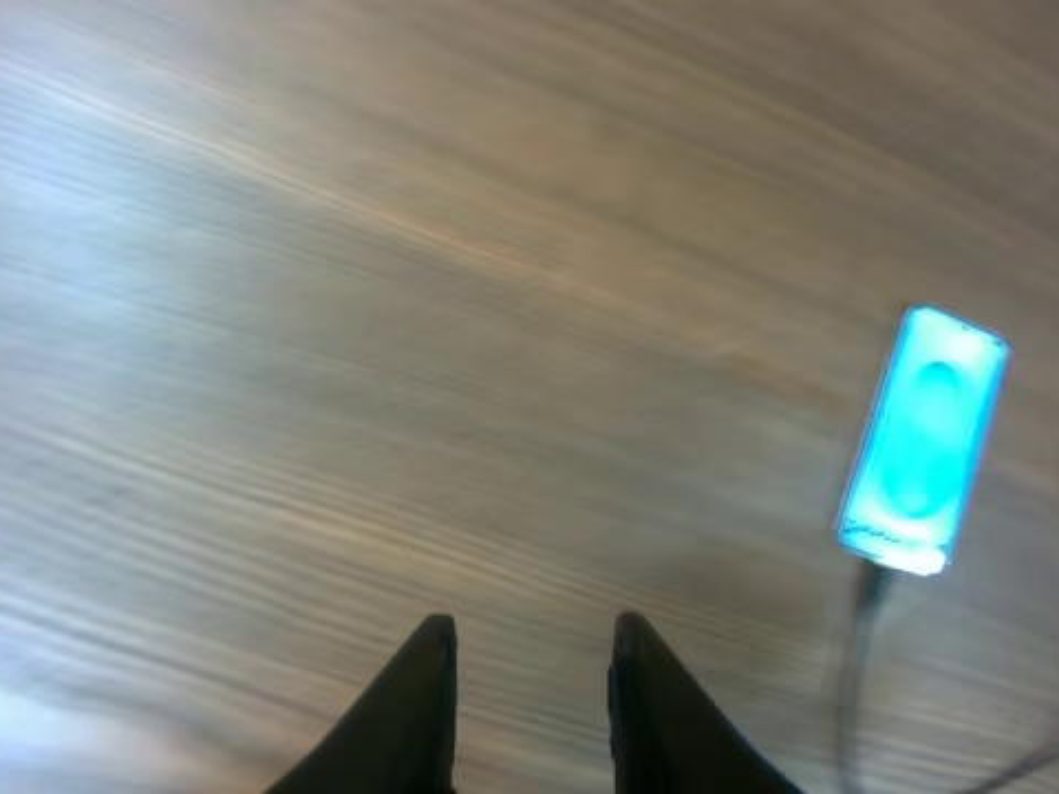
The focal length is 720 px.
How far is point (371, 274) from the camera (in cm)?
33.8
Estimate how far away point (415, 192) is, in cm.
34.3
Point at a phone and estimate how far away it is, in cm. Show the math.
Location: (938, 395)
Endpoints: (884, 565), (962, 321)
Span in pixels = sqrt((962 - 884)**2 + (565 - 321)**2) = 256 px
Physical span ~ 14.8 cm
Distance = focal length * physical span / span in pixels = 720 * 14.8 / 256 = 41.6 cm
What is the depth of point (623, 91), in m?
0.367
